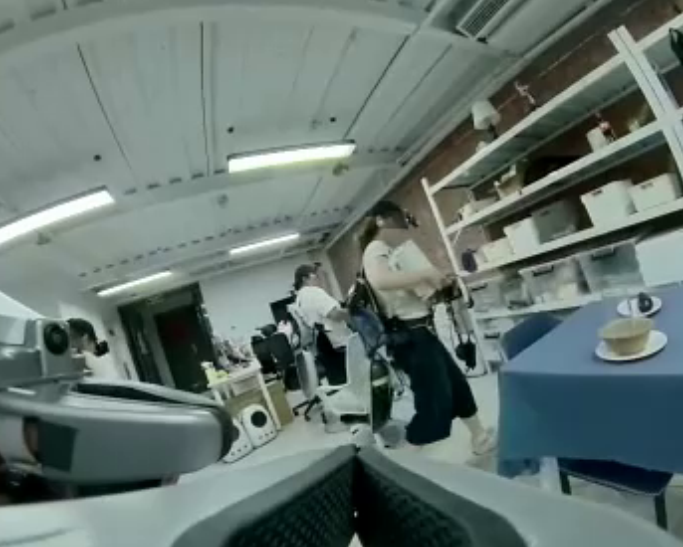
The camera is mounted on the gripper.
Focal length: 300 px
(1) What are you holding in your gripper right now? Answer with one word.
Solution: Nothing
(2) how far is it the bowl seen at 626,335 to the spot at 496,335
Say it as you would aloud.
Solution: two hundred three centimetres
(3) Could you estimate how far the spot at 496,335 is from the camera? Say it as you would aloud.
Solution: two hundred thirty-one centimetres
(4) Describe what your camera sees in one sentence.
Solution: Beyond the gripper's jaws is a bright indoor workspace with several people, white shelves full of storage bins along a brick wall, and a blue-covered table with a bowl on a plate.
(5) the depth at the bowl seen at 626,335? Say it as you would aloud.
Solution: forty-six centimetres
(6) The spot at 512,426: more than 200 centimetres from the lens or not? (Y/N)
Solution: N
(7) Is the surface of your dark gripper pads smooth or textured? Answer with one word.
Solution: Textured
